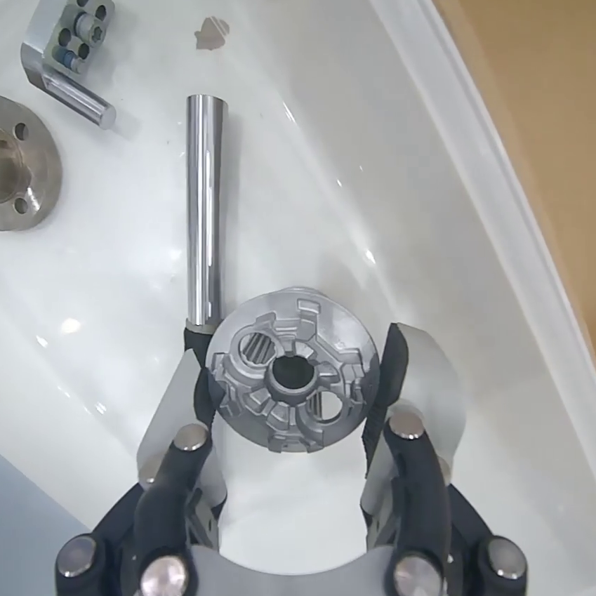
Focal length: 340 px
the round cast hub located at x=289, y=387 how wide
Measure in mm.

56 millimetres

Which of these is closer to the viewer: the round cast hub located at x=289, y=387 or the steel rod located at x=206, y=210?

The round cast hub

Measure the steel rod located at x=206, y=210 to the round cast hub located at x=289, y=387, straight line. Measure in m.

0.086 metres

